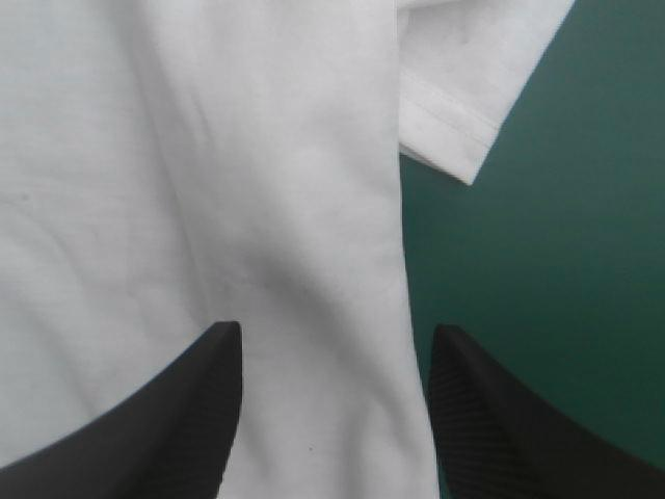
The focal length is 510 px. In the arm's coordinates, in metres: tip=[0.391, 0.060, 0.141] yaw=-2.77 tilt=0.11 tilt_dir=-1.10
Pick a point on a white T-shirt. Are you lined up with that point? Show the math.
White T-shirt: pixel (200, 172)
Going straight down, the gripper lands at: (336, 289)
Gap right in the image ≈ -0.044 m
Gap up in the image ≈ 0.036 m
Image right, in the arm's axes = (cos(yaw), sin(yaw)) = (cos(-2.77), sin(-2.77)) = (-0.932, -0.363)
Image up, in the arm's axes = (-sin(yaw), cos(yaw)) = (0.363, -0.932)
Move = gap right × image right + gap up × image up = -0.044 × (-0.932, -0.363) + 0.036 × (0.363, -0.932) = (0.054, -0.018) m
New position = tip + move = (0.391, 0.060) + (0.054, -0.018) = (0.445, 0.042) m
Length of the move = √(0.054² + (-0.018)²) = 0.057 m
Lined up (within 0.02 m)? 0.057 ≥ 0.02, so no
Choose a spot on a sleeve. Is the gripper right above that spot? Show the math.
Sleeve: pixel (470, 52)
Going straight down, the gripper lands at: (336, 289)
Gap right in the image ≈ 0.040 m
Gap up in the image ≈ 0.075 m
Image right, in the arm's axes = (cos(yaw), sin(yaw)) = (cos(-2.77), sin(-2.77)) = (-0.932, -0.363)
Image up, in the arm's axes = (-sin(yaw), cos(yaw)) = (0.363, -0.932)
Move = gap right × image right + gap up × image up = 0.040 × (-0.932, -0.363) + 0.075 × (0.363, -0.932) = (-0.010, -0.084) m
New position = tip + move = (0.391, 0.060) + (-0.010, -0.084) = (0.381, -0.024) m
Length of the move = √((-0.010)² + (-0.084)²) = 0.085 m
Lined up (within 0.02 m)? 0.085 ≥ 0.02, so no
